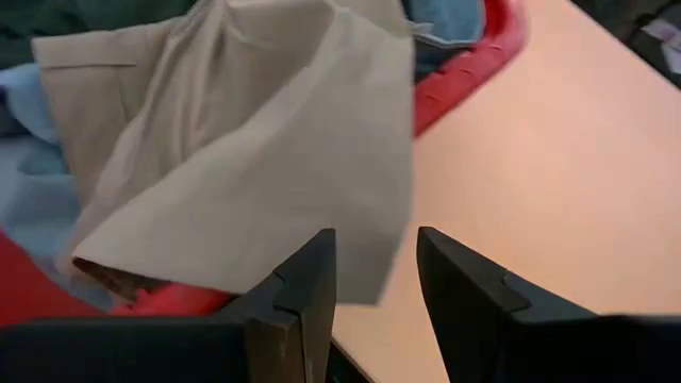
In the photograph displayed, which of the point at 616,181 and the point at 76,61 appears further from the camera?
the point at 616,181

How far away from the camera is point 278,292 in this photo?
66 mm

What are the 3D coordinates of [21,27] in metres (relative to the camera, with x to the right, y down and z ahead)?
(-0.271, -0.141, 0.292)

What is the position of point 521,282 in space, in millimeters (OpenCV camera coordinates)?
(37, 18, 69)

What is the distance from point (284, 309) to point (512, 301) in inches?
1.61

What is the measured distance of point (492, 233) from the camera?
0.386 m

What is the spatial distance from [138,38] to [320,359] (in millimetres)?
248

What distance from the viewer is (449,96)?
19.9 cm

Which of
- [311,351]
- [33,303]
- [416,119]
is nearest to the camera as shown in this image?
[311,351]

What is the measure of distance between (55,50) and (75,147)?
64mm

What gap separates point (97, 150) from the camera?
9.73 inches

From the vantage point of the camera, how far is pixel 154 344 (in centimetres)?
3.5

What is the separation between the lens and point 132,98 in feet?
0.797

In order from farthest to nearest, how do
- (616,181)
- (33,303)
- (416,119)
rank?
1. (616,181)
2. (33,303)
3. (416,119)

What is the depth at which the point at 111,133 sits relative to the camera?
0.248 metres

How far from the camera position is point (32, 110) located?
9.64 inches

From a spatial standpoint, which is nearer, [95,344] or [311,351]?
[95,344]

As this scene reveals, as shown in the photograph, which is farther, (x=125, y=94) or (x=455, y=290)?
(x=125, y=94)

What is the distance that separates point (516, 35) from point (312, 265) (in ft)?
0.746

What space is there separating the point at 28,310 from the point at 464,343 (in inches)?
13.46

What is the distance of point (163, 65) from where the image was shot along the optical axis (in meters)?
0.232

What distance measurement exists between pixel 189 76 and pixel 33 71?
4.83 inches

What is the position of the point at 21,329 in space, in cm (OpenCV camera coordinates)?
(-3.2, 1.4, 3.5)
